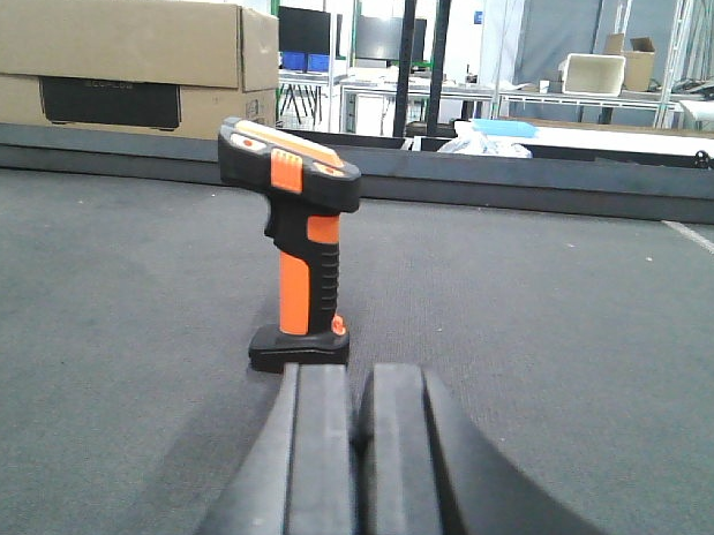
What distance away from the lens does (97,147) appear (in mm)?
981

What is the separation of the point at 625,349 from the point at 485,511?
1.560 feet

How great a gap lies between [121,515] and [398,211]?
64.2 centimetres

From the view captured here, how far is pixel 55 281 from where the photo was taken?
0.573 m

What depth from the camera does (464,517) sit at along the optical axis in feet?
0.231

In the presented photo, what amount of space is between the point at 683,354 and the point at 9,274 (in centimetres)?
63.7

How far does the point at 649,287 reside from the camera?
631 millimetres

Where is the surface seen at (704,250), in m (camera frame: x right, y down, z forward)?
(0.457, -0.022, 0.761)

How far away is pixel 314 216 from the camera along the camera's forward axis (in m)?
0.401

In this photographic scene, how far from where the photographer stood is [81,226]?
2.419 feet

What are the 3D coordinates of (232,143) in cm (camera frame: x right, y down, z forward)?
(-8.0, -8.0, 36.9)

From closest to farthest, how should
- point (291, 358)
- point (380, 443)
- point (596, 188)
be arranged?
point (380, 443) < point (291, 358) < point (596, 188)

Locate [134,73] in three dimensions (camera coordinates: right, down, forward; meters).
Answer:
(-0.372, -0.326, 0.957)

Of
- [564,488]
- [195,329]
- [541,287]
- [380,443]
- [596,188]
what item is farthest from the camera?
[596,188]

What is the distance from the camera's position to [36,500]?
0.308 meters

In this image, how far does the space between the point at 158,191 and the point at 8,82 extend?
0.346m

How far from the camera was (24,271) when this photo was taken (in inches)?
23.35

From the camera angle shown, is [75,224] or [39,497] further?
[75,224]

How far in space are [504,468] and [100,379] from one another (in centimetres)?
39.3

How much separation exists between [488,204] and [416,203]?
0.380ft

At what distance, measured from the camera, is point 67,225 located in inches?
29.12

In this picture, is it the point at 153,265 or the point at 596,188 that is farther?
the point at 596,188

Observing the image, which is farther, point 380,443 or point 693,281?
point 693,281
